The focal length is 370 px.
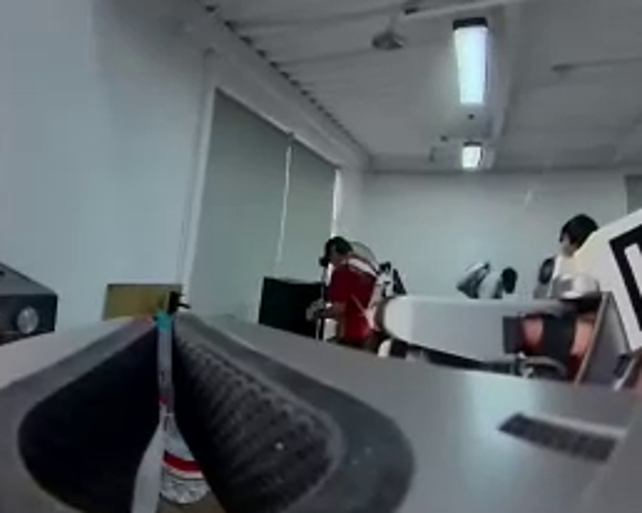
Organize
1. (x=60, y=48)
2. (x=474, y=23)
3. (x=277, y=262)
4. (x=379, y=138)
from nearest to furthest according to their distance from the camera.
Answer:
(x=60, y=48) < (x=474, y=23) < (x=277, y=262) < (x=379, y=138)

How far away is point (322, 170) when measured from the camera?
5179mm

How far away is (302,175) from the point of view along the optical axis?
4.620 m

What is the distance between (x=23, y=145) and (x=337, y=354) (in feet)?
5.999

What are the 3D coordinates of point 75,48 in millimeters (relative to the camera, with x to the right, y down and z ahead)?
(-1201, -1040, 1416)

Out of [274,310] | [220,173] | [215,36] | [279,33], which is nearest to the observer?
[215,36]

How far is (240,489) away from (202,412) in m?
0.023

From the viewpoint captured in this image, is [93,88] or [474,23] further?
[474,23]

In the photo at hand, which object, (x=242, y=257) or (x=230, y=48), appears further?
(x=242, y=257)

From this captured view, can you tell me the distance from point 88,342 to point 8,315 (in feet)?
3.156

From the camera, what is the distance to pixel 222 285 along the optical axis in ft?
10.794

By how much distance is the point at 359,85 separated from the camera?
3.612 m

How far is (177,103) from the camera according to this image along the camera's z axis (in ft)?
7.369

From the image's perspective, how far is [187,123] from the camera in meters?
2.389

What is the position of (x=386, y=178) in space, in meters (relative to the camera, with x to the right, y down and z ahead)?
(0.994, -1.110, 5.735)

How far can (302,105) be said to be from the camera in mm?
3781

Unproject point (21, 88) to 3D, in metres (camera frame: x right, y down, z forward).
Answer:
(-1.316, -0.715, 1.191)

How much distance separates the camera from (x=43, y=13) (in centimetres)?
118.7

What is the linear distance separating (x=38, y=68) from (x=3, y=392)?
1915mm

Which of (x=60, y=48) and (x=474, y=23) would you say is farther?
(x=474, y=23)

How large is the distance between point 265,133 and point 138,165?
188.3 cm

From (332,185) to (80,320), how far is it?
4.341 metres

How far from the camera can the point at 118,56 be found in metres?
1.685
